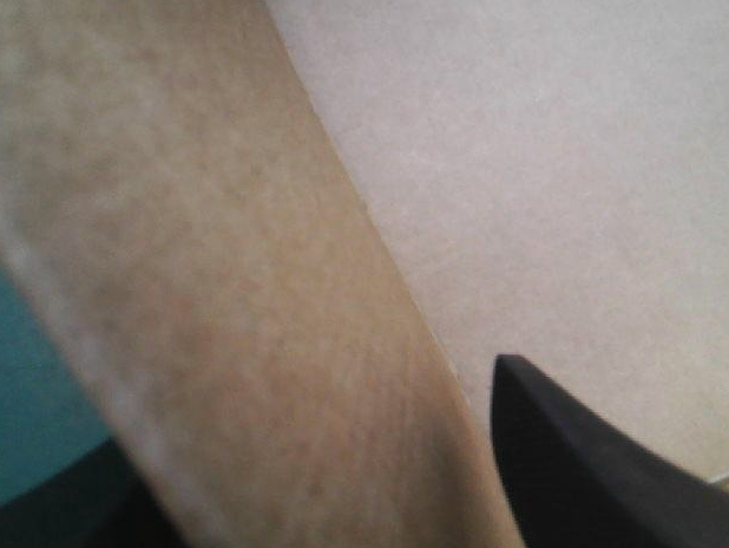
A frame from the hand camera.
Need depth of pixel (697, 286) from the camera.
15.6 cm
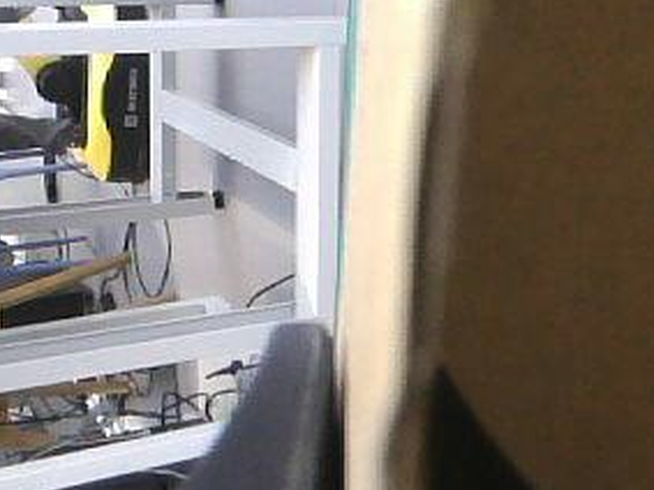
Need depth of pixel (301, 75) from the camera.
226.4 cm
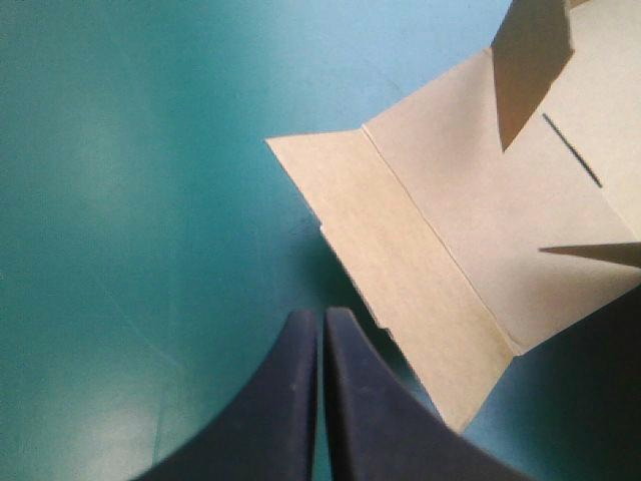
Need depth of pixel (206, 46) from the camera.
46.0 cm
